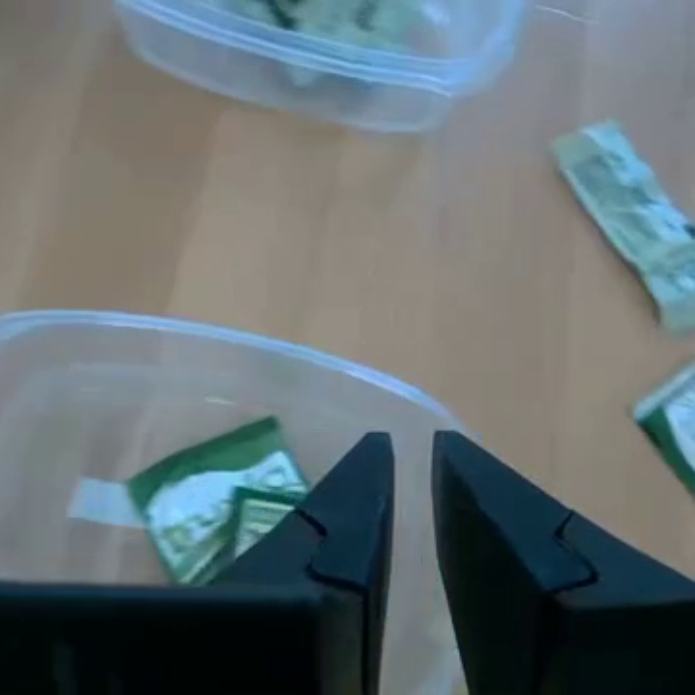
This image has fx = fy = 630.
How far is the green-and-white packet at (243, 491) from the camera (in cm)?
18.1
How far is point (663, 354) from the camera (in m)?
0.229
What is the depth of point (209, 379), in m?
0.206
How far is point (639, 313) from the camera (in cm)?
23.3
